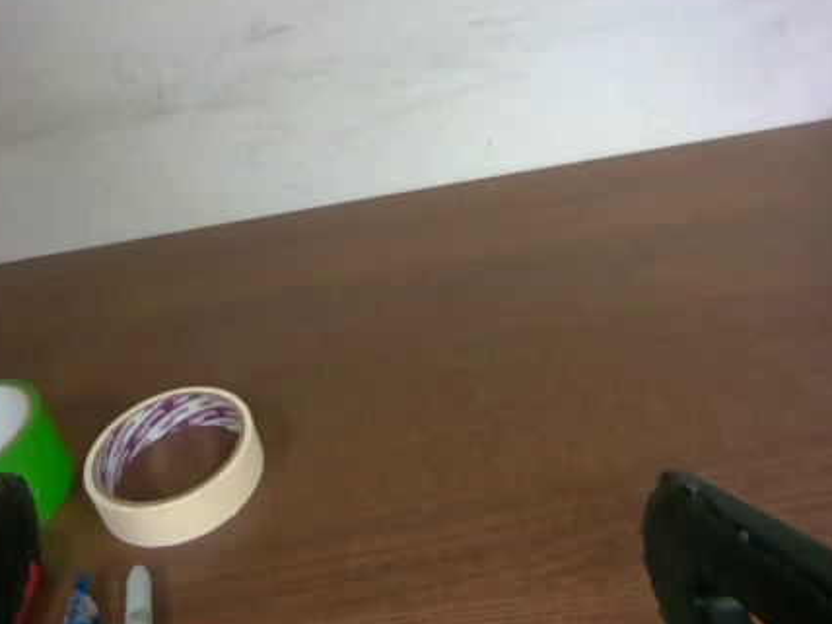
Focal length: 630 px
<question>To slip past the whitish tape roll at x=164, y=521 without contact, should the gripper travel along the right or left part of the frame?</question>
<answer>right</answer>
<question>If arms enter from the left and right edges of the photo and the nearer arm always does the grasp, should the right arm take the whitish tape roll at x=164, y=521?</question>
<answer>no</answer>
